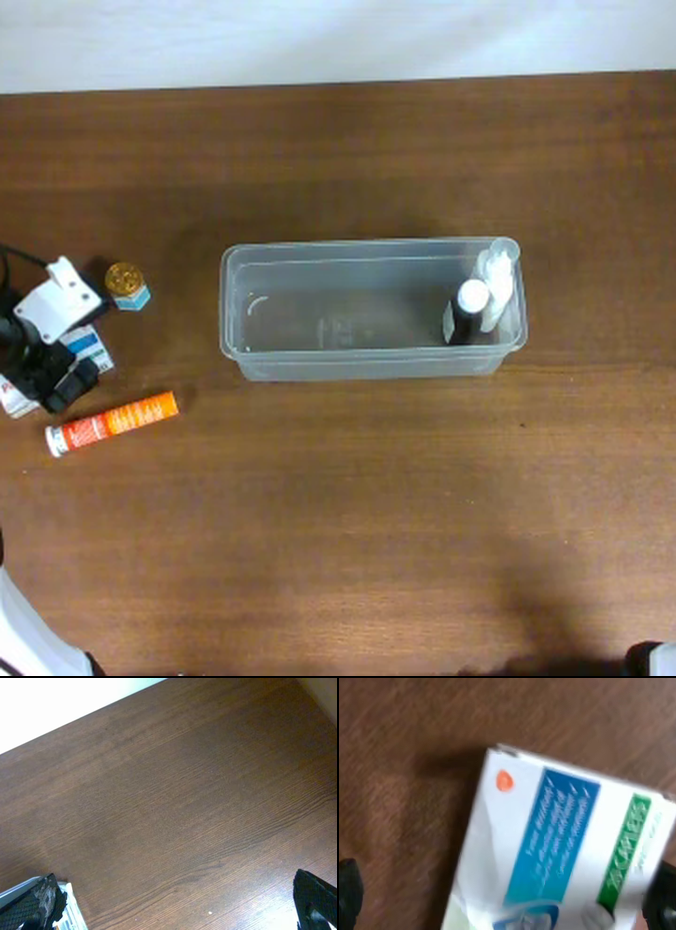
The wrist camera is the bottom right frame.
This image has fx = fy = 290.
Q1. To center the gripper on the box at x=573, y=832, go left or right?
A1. right

